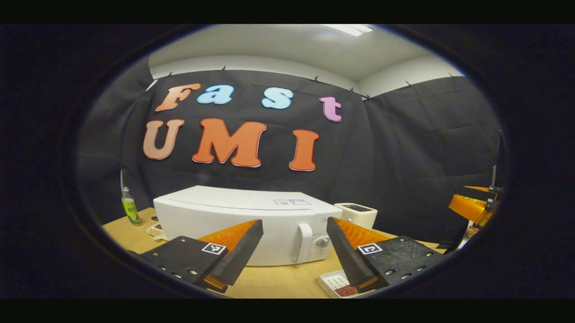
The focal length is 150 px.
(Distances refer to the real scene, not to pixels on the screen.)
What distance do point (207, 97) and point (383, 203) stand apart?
125.4cm

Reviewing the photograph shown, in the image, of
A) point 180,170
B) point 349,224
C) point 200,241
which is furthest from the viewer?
point 180,170

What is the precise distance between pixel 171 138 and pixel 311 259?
2.914 feet

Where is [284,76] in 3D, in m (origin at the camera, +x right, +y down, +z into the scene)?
(-0.022, -0.676, 0.803)

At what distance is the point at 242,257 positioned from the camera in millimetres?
77

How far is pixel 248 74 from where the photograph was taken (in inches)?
30.28

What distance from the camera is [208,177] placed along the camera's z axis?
2.113 ft

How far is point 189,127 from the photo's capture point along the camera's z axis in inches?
25.33

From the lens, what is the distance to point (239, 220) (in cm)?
21.5

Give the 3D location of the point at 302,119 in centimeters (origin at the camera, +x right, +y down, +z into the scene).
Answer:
(8.4, -28.6, 75.9)

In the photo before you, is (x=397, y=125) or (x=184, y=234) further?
(x=397, y=125)

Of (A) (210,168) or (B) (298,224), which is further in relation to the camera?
(A) (210,168)

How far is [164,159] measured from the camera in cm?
58.4

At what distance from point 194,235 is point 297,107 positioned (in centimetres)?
81.0

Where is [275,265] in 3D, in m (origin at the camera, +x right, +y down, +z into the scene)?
(-0.026, 0.255, 0.243)

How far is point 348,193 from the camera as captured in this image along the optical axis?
0.709m

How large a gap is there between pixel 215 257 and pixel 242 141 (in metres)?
0.688

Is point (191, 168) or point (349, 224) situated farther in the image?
point (191, 168)

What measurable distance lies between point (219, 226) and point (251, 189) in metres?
0.466

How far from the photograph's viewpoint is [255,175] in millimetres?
678

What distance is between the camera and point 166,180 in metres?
0.582

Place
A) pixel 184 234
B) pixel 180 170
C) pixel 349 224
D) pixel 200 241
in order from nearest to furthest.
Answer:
pixel 200 241 < pixel 349 224 < pixel 184 234 < pixel 180 170

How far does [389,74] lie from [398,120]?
1.650 m
